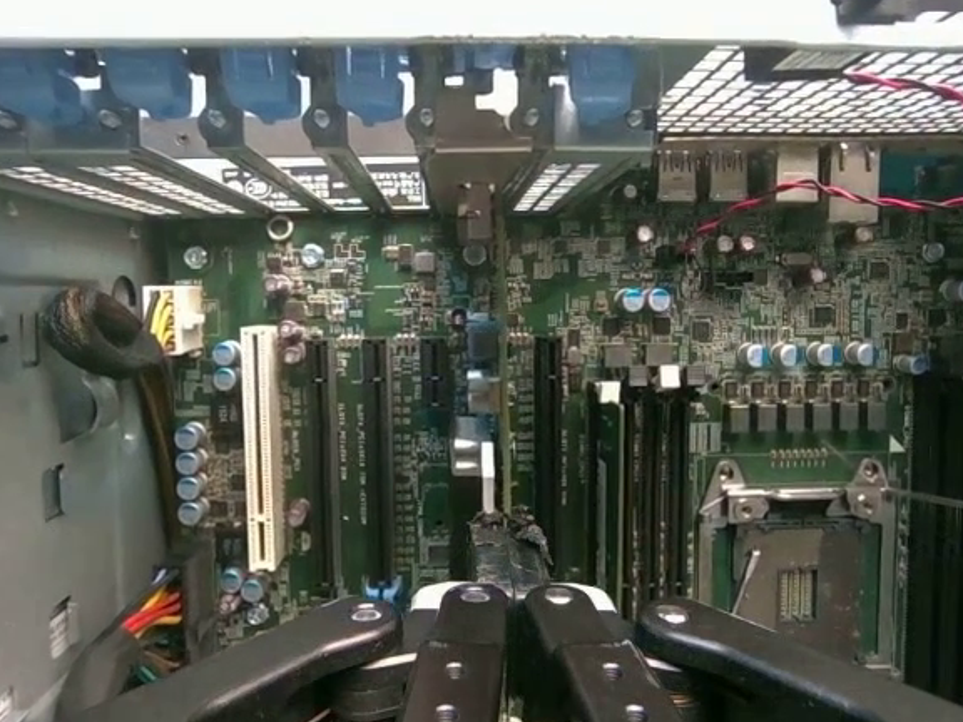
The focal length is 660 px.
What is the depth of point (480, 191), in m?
0.169
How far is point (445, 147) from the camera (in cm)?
12.9
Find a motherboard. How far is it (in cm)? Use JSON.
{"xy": [686, 400], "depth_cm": 23.5}
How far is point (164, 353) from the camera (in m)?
0.211
